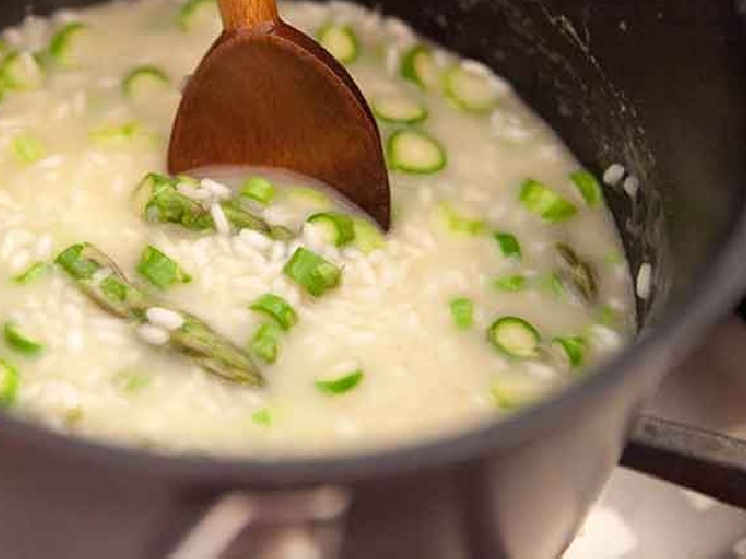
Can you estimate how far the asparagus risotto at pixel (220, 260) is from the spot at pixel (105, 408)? approx 5.1 cm
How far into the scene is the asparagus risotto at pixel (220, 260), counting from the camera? Approximately 48.3 cm.
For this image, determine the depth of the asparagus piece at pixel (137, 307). Approximately 46.7 cm.
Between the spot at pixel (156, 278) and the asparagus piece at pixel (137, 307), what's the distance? Approximately 1.0 cm.
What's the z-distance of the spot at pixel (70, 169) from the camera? About 50.5 cm from the camera.
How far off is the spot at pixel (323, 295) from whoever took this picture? Depth: 47.7 cm.
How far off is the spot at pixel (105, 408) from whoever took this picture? The camera is 45.0 cm from the spot at pixel (105, 408).
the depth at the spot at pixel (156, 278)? The camera is 47.5 cm from the spot at pixel (156, 278).
